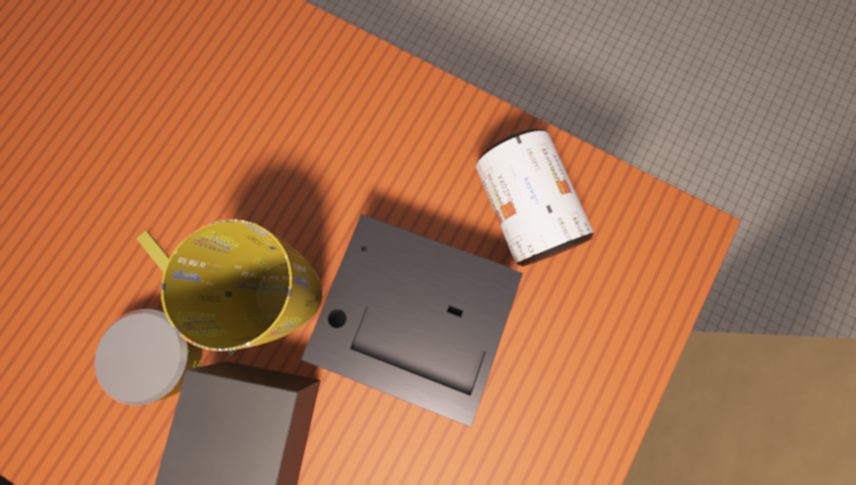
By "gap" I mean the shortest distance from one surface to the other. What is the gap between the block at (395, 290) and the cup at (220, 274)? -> 0.9 cm
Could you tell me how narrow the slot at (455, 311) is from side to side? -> 0.6 cm
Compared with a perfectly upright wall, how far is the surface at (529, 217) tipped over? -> 59°
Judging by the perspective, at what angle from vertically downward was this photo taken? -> 10°
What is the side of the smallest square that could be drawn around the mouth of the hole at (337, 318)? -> 1.6 cm
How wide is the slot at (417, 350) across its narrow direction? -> 3.8 cm
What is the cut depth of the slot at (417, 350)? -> 0.9 cm
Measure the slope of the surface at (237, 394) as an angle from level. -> 0°
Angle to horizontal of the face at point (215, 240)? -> 88°
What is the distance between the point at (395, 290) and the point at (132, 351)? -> 24.6 cm
